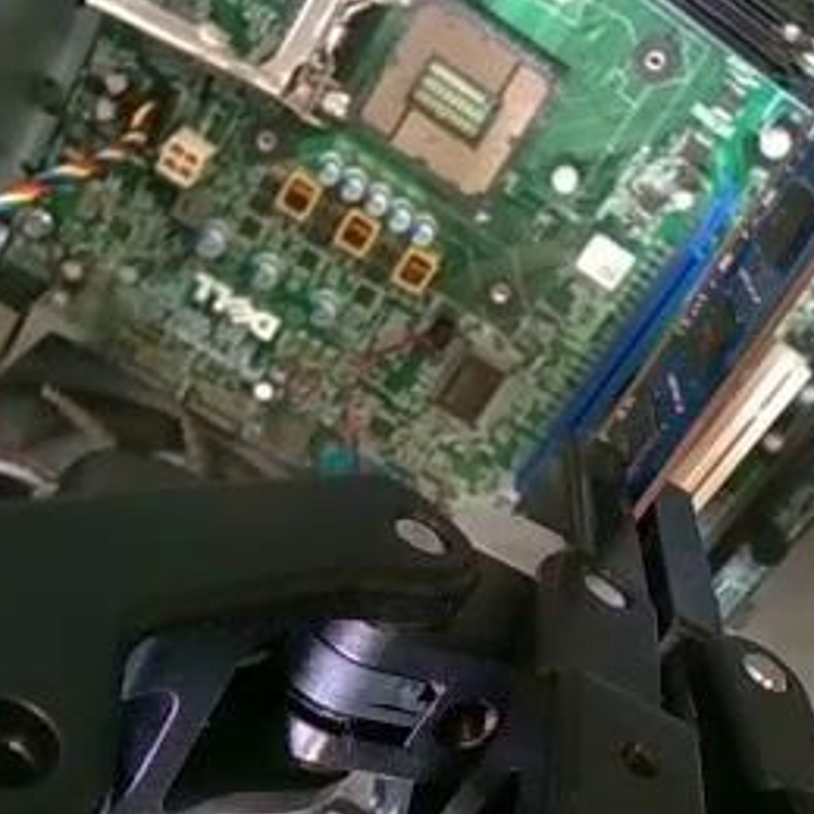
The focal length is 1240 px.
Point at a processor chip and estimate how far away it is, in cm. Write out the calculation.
Position in the image: (458, 95)
Endpoints: (391, 54), (519, 139)
Apparent span = sqrt((519 - 391)^2 + (139 - 54)^2) = 154 px
True span ≈ 3.9 cm
Distance = focal length * true span / apparent span = 1240 * 3.9 / 154 = 31.4 cm
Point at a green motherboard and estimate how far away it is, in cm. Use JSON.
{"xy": [377, 277], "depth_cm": 35.1}
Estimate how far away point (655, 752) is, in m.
0.094
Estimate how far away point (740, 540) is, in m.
0.387
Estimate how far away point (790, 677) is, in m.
0.130
